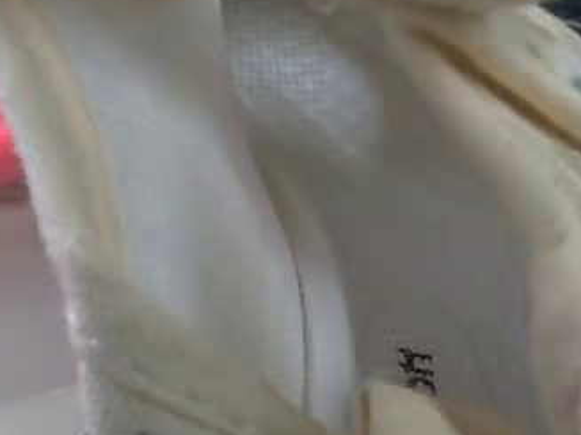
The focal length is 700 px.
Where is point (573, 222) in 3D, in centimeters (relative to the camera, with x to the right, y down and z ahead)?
(2.5, 0.0, 6.0)

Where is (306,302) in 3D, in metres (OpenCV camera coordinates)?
(0.002, 0.010, 0.080)

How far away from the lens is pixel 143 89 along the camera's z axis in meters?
0.066

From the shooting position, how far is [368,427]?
0.247 ft

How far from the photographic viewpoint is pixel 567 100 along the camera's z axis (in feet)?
0.197

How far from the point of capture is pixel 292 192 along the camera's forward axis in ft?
0.262

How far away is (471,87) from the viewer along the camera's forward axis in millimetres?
64

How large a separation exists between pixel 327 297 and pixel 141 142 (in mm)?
29

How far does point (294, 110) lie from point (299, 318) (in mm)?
23

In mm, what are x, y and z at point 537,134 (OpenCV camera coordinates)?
(22, -8, 62)

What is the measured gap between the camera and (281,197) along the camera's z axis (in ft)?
0.263

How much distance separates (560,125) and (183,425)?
0.041 metres

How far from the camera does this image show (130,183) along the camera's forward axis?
0.063m

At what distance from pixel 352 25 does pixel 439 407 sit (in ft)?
0.138

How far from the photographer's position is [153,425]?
5.5cm

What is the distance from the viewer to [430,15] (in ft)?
0.211
